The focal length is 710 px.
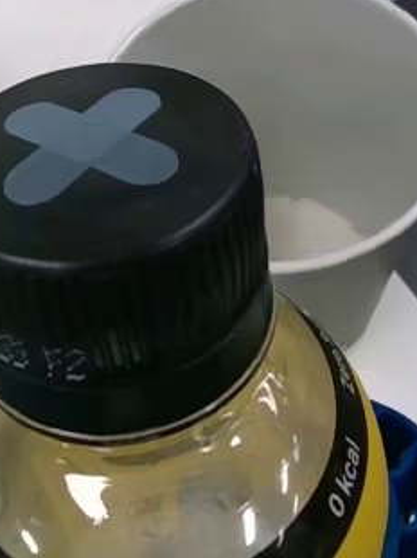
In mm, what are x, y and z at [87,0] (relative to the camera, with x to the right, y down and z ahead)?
(-140, -320, 776)

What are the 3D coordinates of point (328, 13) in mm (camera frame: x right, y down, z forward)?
(77, -170, 441)

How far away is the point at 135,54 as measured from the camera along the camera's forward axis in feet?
1.411

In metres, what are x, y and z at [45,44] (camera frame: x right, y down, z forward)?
(-0.181, -0.261, 0.754)

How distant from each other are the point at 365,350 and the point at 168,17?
0.295m

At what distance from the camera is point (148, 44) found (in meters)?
0.434

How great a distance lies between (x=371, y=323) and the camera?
0.575m

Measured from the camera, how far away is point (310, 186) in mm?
602

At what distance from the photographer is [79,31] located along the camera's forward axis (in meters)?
0.756

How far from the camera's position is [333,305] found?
413 millimetres

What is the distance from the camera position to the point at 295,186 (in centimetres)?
60.7

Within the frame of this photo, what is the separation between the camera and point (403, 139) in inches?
18.28

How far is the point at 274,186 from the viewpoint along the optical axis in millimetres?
612
